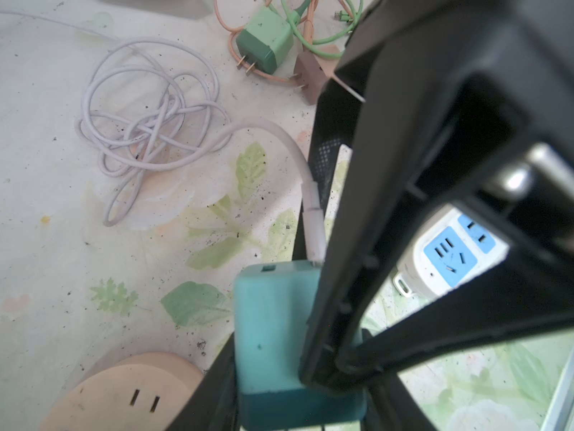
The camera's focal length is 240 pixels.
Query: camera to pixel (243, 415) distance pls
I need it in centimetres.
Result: 7.4 cm
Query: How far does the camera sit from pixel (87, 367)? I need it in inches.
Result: 7.2 in
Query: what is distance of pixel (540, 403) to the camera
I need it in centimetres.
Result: 18.6 cm
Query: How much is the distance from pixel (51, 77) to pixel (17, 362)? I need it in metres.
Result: 0.230 m
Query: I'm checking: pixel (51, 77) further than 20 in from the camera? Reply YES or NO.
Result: NO
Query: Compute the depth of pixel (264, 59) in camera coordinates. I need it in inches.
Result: 9.2 in
